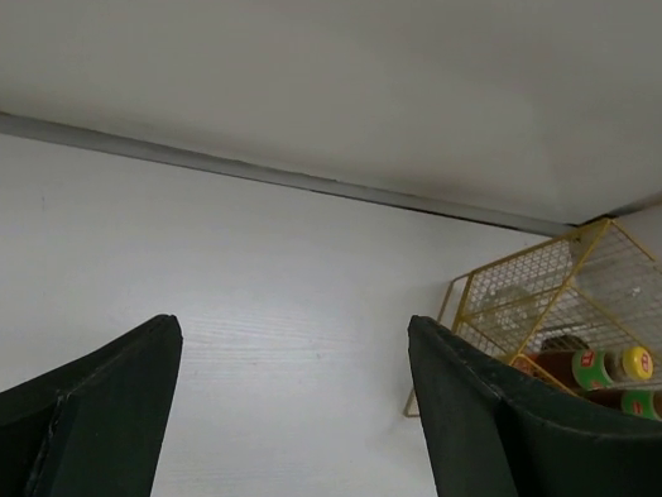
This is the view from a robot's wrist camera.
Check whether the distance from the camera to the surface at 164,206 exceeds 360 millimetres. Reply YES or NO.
YES.
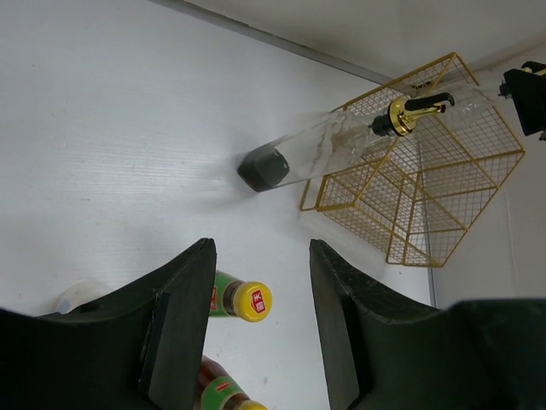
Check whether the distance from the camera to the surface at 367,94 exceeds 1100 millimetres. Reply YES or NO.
NO.
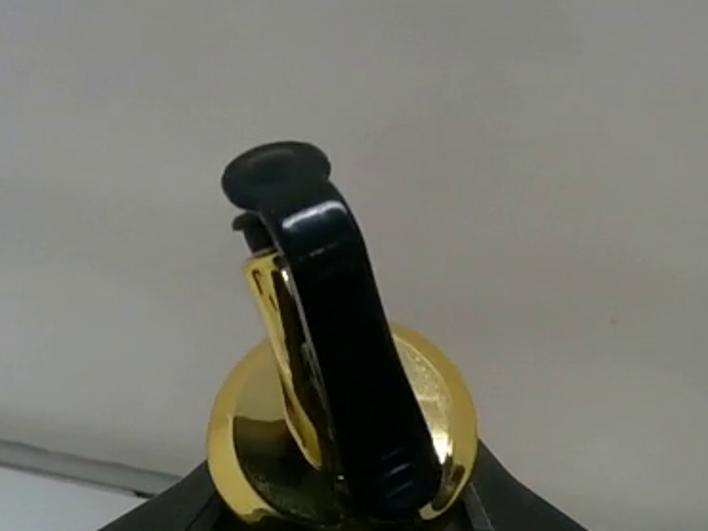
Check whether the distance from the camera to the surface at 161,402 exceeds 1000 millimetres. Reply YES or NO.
NO.
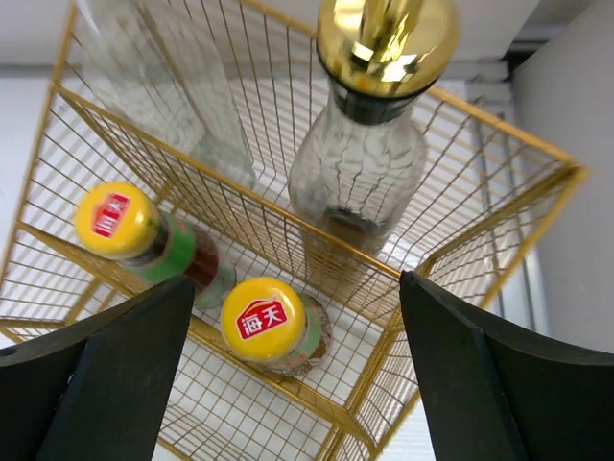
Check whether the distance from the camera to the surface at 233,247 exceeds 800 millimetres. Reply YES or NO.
NO.
